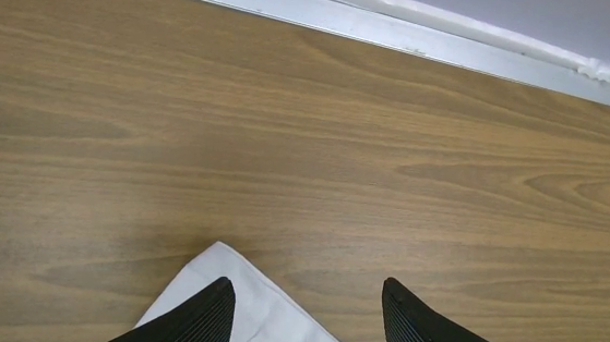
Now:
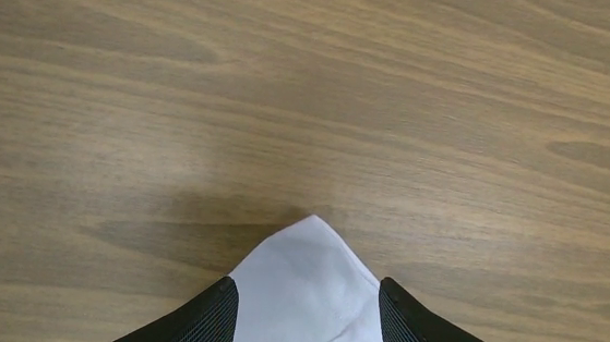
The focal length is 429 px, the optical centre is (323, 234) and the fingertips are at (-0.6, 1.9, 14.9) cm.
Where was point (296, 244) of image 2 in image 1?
[210, 266]
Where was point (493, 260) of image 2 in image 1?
[370, 261]
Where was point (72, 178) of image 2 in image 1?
[21, 236]
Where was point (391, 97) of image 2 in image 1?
[270, 148]
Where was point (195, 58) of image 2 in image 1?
[114, 135]
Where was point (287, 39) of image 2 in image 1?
[183, 115]
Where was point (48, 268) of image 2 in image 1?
[5, 311]
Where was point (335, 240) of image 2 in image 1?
[240, 259]
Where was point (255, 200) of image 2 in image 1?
[173, 237]
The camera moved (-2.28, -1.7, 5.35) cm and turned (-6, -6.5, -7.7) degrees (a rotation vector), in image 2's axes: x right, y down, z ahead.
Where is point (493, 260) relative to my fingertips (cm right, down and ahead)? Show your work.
In image 1: (370, 261)
Lens distortion: small
With the camera's turn undone = (370, 261) rotated by (6, 6.5, 7.7) degrees = (419, 226)
Parallax in x = 419 - 493 = -74 px
Pixels from centre = 419 - 323 = 96 px
Depth = (focal length · move right - pixels from centre · move ahead) / parallax = (429 · (-2.28) - 96 · 5.35) / (-74) = (-978.12 - 513.6) / (-74) = -1491.72 / (-74) = 20.2 cm
Right of the camera = (x - centre x) · depth / focal length = (493 - 323) · 20.2 / 429 = 8.0 cm
Down from the camera = (y - centre y) · depth / focal length = (260 - 234) · 20.2 / 429 = 1.2 cm
From the fingertips = (right, down, depth) - fingertips = (8.0, 1.2, 20.2) - (-0.6, 1.9, 14.9) = (8.6, -0.7, 5.3) cm
Would the fingertips close on that exact spot? no
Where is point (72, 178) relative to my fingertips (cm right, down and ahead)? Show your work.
In image 1: (21, 236)
Lens distortion: small
With the camera's turn undone = (21, 236) rotated by (6, 6.5, 7.7) degrees = (91, 157)
Parallax in y = 157 - 178 = -21 px
Pixels from centre = 157 - 234 = -77 px
Depth = (focal length · move down - pixels from centre · move ahead) / parallax = (429 · (-1.7) - (-77) · 5.35) / (-21) = (-729.3 - (-411.95)) / (-21) = -317.35 / (-21) = 15.1 cm
Right of the camera ≈ -9.0 cm
Down from the camera ≈ -2.0 cm
From the fingertips = (right, down, depth) - fingertips = (-9.0, -2.0, 15.1) - (-0.6, 1.9, 14.9) = (-8.4, -3.9, 0.2) cm
Would the fingertips close on that exact spot? no
